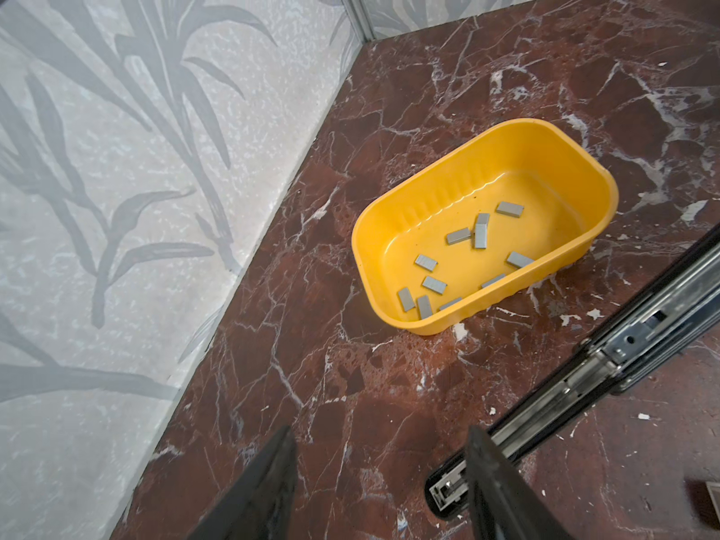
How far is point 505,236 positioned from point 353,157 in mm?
302

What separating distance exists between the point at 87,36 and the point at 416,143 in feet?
1.391

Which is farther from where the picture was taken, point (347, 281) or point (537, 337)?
point (347, 281)

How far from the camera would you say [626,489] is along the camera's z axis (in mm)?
213

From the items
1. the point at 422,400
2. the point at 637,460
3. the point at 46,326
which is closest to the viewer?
the point at 637,460

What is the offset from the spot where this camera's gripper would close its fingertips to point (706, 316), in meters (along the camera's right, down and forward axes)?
(0.169, -0.029, 0.047)

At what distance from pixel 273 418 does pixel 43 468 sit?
10.88 inches

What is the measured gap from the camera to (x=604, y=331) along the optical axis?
159 millimetres

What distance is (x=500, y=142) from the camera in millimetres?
341

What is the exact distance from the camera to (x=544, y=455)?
0.244m

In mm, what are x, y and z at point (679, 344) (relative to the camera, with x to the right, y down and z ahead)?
(167, 36, 147)

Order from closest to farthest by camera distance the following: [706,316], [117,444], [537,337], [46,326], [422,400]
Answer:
1. [706,316]
2. [537,337]
3. [422,400]
4. [46,326]
5. [117,444]

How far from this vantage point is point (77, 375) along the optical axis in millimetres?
404

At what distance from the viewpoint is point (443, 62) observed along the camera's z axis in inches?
21.10

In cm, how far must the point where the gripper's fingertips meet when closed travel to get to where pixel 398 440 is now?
23.7

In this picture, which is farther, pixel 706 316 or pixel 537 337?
pixel 537 337

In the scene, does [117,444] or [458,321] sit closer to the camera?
[458,321]

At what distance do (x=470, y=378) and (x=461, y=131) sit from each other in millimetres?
333

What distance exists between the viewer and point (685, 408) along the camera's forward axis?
216mm

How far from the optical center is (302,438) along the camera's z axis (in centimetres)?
35.1

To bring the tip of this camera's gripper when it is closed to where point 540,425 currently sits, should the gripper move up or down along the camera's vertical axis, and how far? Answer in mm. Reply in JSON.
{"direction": "down", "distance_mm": 32}

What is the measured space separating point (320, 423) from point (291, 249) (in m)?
0.255

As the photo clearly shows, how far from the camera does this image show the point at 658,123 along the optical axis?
12.39 inches

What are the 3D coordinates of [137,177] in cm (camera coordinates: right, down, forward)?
(-29.7, -11.6, 42.8)

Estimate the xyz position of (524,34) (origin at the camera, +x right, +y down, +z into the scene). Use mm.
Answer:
(269, -357, 473)

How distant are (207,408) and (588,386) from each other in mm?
452

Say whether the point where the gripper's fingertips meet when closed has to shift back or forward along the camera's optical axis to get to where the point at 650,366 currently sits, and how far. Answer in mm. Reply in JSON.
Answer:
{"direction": "forward", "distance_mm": 56}
